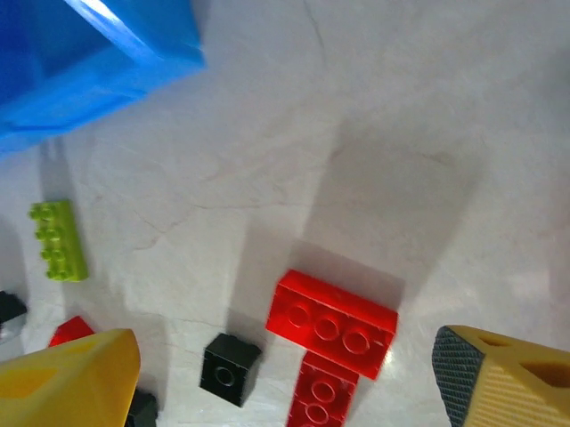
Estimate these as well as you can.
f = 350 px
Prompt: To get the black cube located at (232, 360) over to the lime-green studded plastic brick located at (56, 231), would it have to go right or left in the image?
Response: left

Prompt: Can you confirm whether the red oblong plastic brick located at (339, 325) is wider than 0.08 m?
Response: no

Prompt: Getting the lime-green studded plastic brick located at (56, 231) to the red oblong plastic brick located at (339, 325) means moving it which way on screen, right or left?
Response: right

